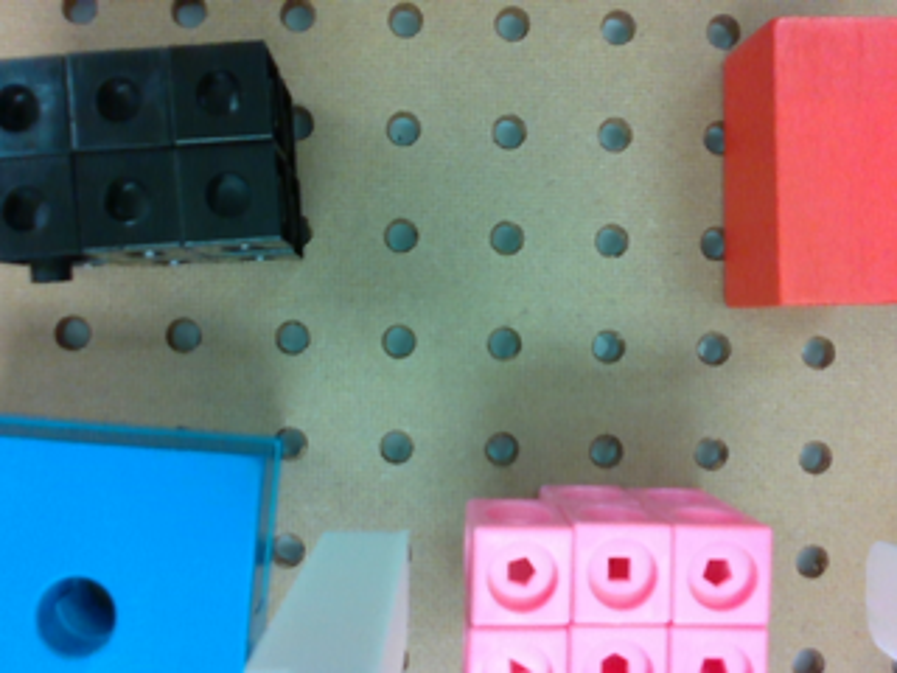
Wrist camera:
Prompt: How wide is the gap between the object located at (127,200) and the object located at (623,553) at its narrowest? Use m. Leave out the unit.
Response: 0.093

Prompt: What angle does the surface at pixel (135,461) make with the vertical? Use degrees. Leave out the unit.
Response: 88

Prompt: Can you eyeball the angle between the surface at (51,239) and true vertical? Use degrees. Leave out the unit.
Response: 87

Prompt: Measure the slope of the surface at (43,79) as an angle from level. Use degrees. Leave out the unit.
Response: 2

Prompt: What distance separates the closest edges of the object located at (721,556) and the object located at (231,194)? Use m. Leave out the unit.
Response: 0.091

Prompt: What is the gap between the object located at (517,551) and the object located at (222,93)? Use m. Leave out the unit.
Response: 0.083

